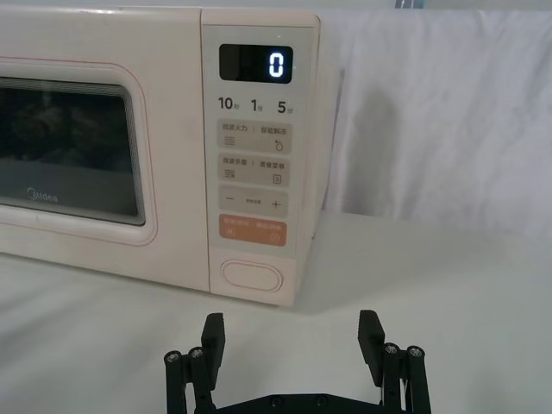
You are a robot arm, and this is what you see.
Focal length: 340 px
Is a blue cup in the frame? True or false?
False.
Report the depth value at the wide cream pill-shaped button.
About 30.7 centimetres.
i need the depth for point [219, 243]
About 30.0 centimetres.
